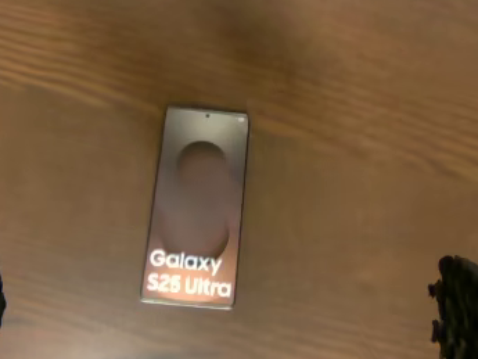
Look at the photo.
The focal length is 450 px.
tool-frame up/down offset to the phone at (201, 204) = down by 0.16 m
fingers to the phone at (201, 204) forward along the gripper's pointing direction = 0.24 m
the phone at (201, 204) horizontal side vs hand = left
